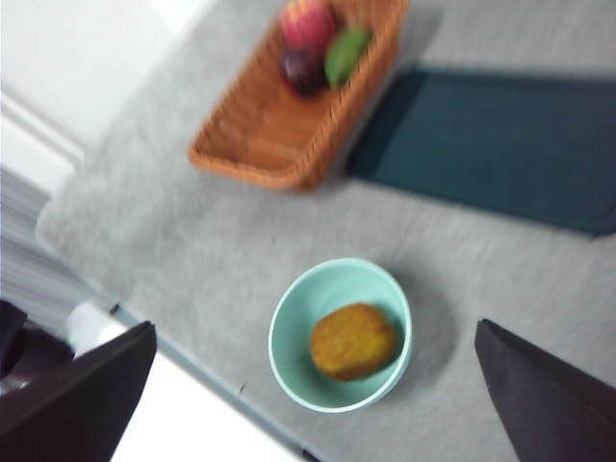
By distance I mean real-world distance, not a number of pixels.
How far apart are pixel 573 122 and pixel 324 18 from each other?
0.312 m

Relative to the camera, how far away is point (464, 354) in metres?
0.339

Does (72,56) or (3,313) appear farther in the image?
(72,56)

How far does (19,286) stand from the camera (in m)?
1.396

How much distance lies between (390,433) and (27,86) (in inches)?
54.74

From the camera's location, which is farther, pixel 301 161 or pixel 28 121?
pixel 28 121

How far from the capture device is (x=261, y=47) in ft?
1.853

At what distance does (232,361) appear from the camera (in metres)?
0.431

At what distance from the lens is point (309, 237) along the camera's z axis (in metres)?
0.461

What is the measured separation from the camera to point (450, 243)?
1.269 feet

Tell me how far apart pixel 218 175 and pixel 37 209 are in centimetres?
107.9

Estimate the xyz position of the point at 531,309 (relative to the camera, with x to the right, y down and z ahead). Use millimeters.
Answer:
(164, 61, 332)

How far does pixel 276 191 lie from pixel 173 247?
0.507 ft

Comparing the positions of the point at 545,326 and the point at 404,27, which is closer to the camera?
the point at 545,326

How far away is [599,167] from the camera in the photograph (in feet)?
1.164

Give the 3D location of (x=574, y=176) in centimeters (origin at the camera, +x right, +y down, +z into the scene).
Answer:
(21.4, -4.4, 36.1)

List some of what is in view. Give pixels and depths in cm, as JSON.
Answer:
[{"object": "bowl", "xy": [290, 351], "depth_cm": 36.6}, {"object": "yellowish fruit", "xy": [353, 339], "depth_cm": 33.8}]

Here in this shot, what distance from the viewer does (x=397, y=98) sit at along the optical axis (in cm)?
49.3
